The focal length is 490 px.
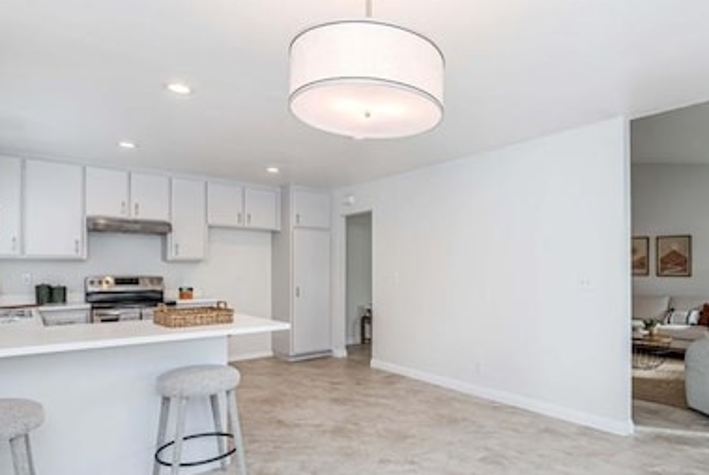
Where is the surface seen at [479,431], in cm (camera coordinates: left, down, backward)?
(-95, 146, -348)

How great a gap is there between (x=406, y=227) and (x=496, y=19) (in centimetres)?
341

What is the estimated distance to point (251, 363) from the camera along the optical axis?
6.28 metres

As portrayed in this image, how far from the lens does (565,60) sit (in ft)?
8.46

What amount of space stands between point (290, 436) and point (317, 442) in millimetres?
237

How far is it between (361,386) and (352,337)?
272cm

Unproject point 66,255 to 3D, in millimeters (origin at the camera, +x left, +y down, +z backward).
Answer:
(2837, 209, -5476)

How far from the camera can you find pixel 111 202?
18.7ft

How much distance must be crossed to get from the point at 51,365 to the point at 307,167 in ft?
10.8

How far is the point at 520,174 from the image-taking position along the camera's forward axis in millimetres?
4215

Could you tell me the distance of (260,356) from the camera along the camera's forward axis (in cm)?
665

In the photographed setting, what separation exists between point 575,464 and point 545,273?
1624 mm

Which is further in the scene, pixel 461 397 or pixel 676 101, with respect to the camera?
pixel 461 397

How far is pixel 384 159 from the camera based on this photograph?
497 cm

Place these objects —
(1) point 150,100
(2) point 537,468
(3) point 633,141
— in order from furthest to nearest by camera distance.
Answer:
(3) point 633,141
(1) point 150,100
(2) point 537,468

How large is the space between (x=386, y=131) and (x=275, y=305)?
5.16 metres

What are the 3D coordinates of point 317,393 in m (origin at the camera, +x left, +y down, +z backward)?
(0.32, 1.51, -4.73)

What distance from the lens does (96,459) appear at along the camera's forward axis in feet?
8.96

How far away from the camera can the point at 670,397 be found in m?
4.09

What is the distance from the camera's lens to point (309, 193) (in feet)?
22.0

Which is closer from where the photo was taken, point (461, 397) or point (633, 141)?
point (461, 397)

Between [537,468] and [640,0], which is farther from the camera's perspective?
[537,468]

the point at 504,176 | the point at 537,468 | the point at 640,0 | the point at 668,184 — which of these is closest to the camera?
the point at 640,0
